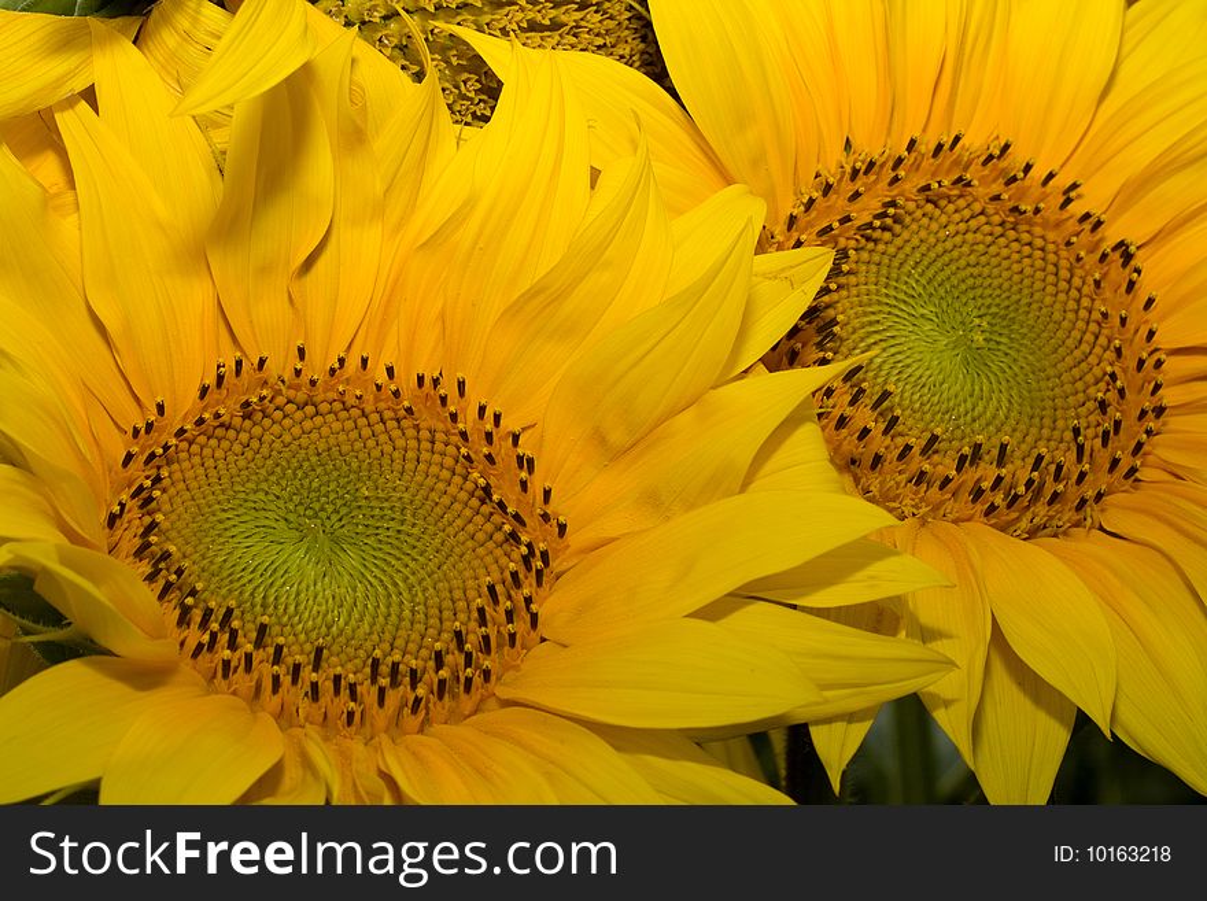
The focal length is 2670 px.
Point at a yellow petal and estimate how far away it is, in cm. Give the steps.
Pixel: (700, 560)
Edge pixels: (541, 615), (878, 508)
Size in pixels = sqrt((878 - 541)^2 + (615 - 508)^2) = 354 px
Actual size: about 7.2 cm
Distance from the camera = focal length * actual size / size in pixels = 2670 * 7.2 / 354 = 54.3 cm
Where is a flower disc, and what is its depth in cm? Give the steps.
Pixel: (339, 546)
Edge pixels: (129, 488), (536, 599)
Size in pixels = sqrt((536 - 129)^2 + (599 - 488)^2) = 422 px
Actual size: about 9.0 cm
Distance from the camera = focal length * actual size / size in pixels = 2670 * 9.0 / 422 = 56.9 cm
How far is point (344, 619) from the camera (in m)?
0.556
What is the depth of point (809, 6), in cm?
61.6
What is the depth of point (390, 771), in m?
0.532
